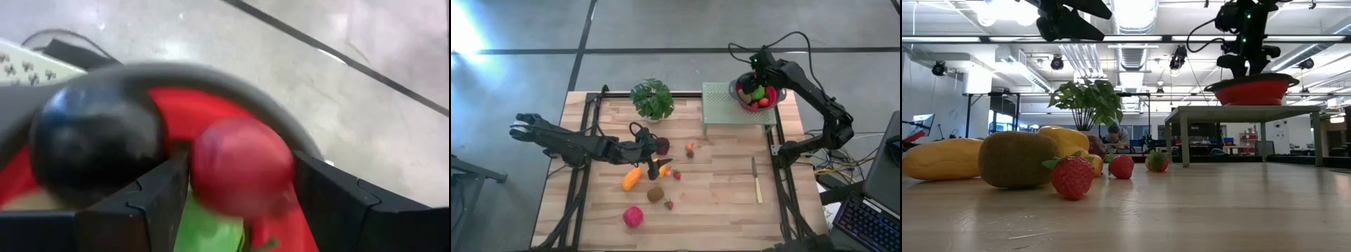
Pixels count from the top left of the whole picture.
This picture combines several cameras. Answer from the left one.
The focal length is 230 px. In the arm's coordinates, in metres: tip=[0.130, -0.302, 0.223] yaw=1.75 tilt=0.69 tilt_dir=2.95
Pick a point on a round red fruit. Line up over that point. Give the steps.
Round red fruit: at (242, 168)
Spot straight below the gripper: (245, 163)
Offset right in the picture: about -0.008 m
Offset up in the picture: about -0.004 m
Picture right, in the arm's axes = (cos(yaw), sin(yaw)) = (cos(1.75), sin(1.75)) = (-0.178, 0.984)
Picture up, in the arm's axes = (-sin(yaw), cos(yaw)) = (-0.984, -0.178)
Move = offset right * picture right + offset up * picture up = -0.008 * (-0.178, 0.984) + (-0.004) * (-0.984, -0.178) = (0.005, -0.007) m
Goal = tip + move = (0.130, -0.302) + (0.005, -0.007) = (0.135, -0.309) m
Length of the move = sqrt(0.005^2 + (-0.007)^2) = 0.009 m
Lined up already (within 0.02 m)? 0.009 < 0.02, so yes
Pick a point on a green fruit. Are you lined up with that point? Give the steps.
Green fruit: at (211, 224)
Spot straight below the gripper: (245, 163)
Offset right in the picture: about -0.011 m
Offset up in the picture: about -0.029 m
Picture right, in the arm's axes = (cos(yaw), sin(yaw)) = (cos(1.75), sin(1.75)) = (-0.178, 0.984)
Picture up, in the arm's axes = (-sin(yaw), cos(yaw)) = (-0.984, -0.178)
Move = offset right * picture right + offset up * picture up = -0.011 * (-0.178, 0.984) + (-0.029) * (-0.984, -0.178) = (0.030, -0.006) m
Goal = tip + move = (0.130, -0.302) + (0.030, -0.006) = (0.160, -0.308) m
Length of the move = sqrt(0.030^2 + (-0.006)^2) = 0.031 m
Lined up (within 0.02 m)? 0.031 >= 0.02, so no
